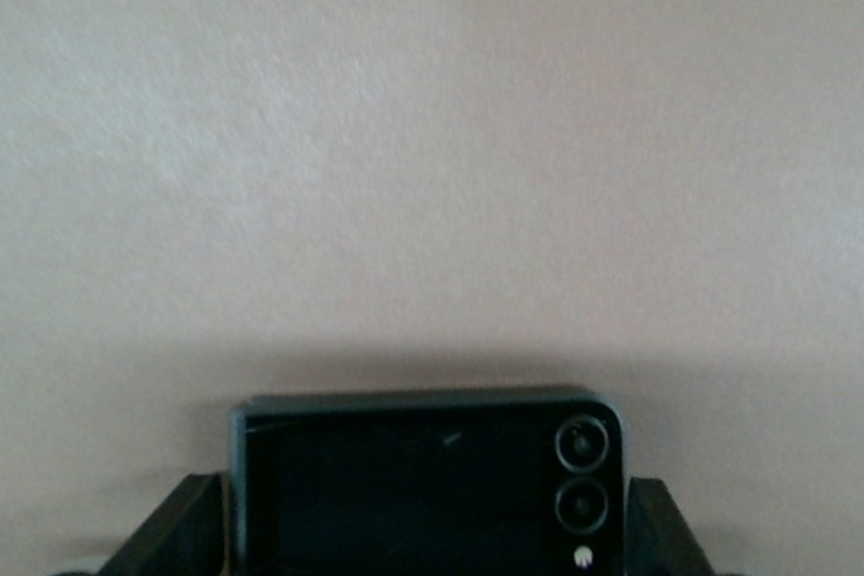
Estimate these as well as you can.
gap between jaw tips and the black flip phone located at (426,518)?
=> 28 millimetres.
